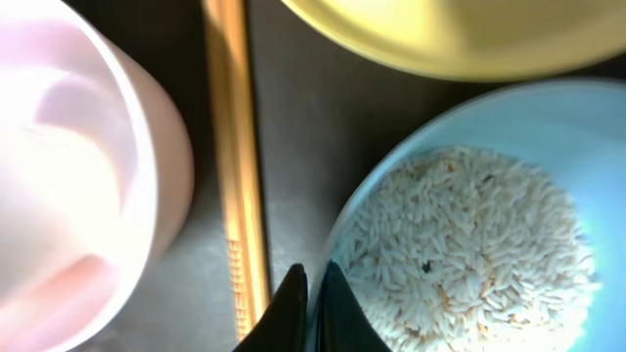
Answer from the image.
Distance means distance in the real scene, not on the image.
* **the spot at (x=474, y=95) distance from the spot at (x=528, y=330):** 9.2 cm.
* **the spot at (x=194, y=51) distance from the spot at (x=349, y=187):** 8.4 cm.
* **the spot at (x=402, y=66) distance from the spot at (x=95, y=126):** 12.7 cm.
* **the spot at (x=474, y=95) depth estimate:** 11.8 cm.
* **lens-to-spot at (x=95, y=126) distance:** 13.3 cm.
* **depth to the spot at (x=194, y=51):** 12.8 cm.
